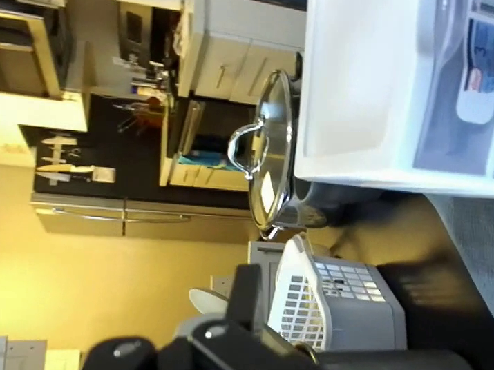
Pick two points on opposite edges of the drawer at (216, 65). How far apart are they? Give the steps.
True size ≈ 15.0 cm
Edge pixels: (201, 61), (239, 71)
Size in the image = √((239 − 201)² + (71 − 61)²) = 39 px
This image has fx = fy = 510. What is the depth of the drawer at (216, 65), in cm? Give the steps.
Depth = focal length × true size ÷ size in the image = 510 × 15.0 ÷ 39 = 196.2 cm
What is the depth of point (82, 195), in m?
2.94
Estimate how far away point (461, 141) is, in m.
0.28
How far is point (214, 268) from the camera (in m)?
3.51
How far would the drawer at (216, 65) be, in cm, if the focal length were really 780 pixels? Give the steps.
Depth = focal length × true size ÷ size in the image = 780 × 15.0 ÷ 39 = 300.0 cm
